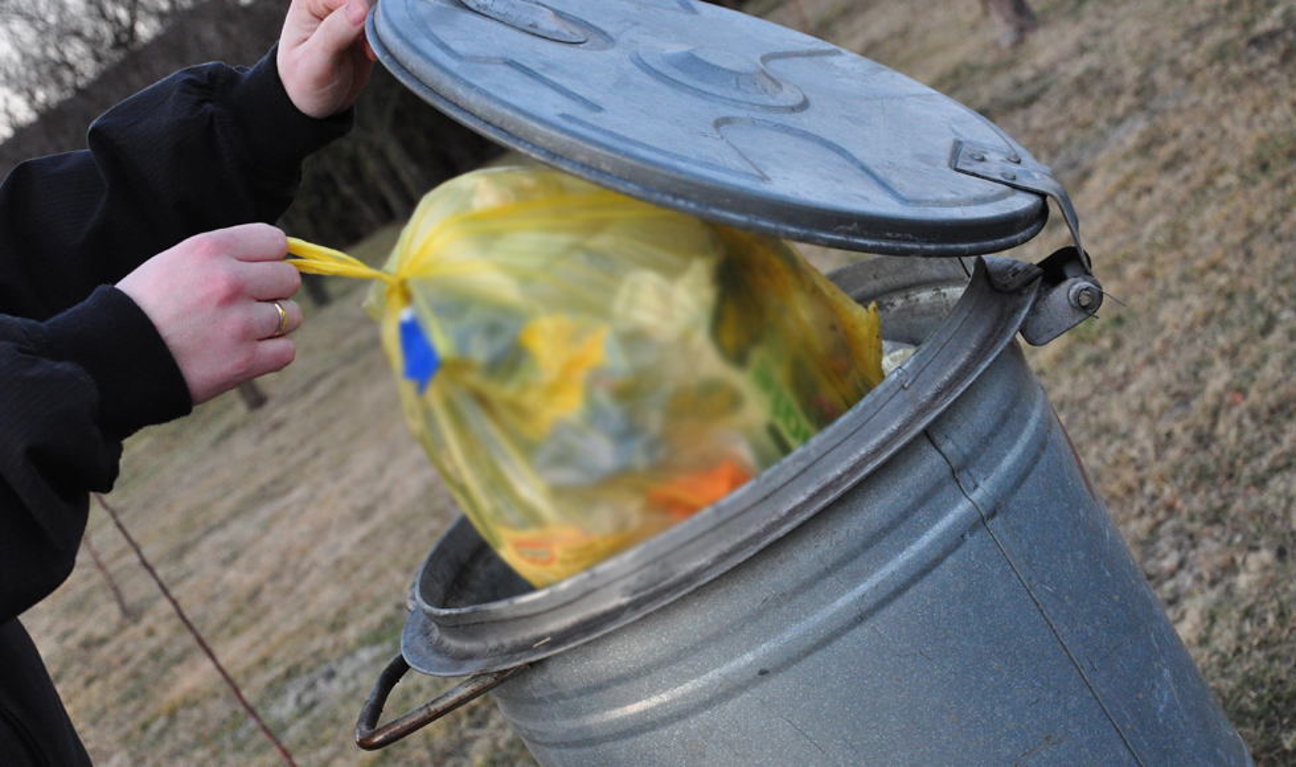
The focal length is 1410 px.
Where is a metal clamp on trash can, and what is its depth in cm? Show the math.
Location: (1057, 269)
Edges: (993, 147), (1075, 324)
Size in the image = √((1075 - 993)² + (324 - 147)²) = 195 px
Actual size ≈ 11.5 cm
Distance from the camera = focal length · actual size / size in the image = 1410 · 11.5 / 195 = 83.2 cm
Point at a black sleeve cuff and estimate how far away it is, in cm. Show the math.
Location: (121, 361)
Edges: (77, 304), (167, 419)
Size in the image = √((167 - 77)² + (419 - 304)²) = 146 px
Actual size ≈ 7.7 cm
Distance from the camera = focal length · actual size / size in the image = 1410 · 7.7 / 146 = 74.4 cm
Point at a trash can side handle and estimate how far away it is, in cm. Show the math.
Location: (423, 710)
Edges: (356, 725), (529, 667)
Size in the image = √((529 - 356)² + (725 - 667)²) = 182 px
Actual size ≈ 10.6 cm
Distance from the camera = focal length · actual size / size in the image = 1410 · 10.6 / 182 = 82.1 cm
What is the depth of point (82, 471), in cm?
72.4
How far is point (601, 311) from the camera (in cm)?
70.5
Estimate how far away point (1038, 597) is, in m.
0.76
